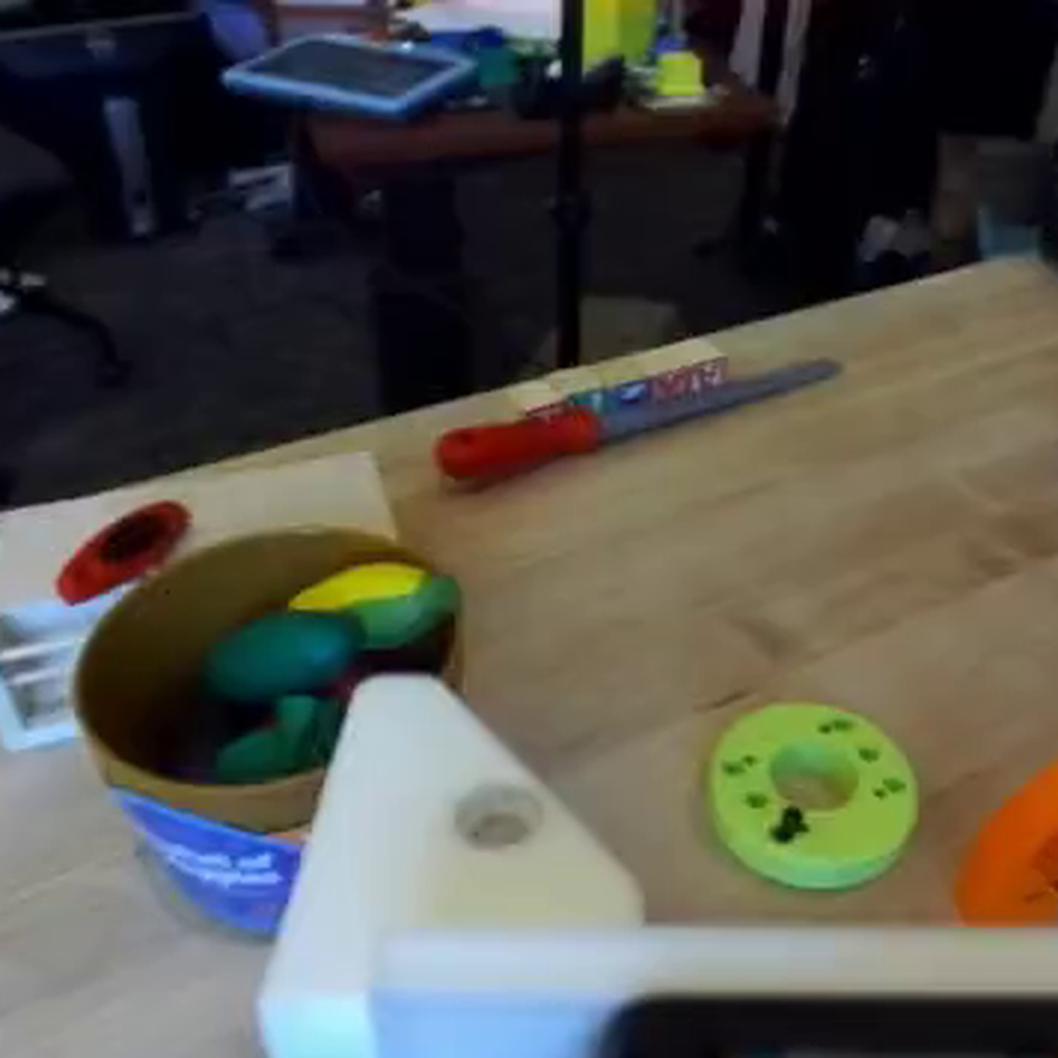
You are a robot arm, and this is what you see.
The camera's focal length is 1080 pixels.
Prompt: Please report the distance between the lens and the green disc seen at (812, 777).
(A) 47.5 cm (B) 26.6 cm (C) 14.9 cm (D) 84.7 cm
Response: (A)

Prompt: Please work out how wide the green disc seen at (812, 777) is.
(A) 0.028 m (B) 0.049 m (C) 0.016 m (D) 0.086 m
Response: (D)

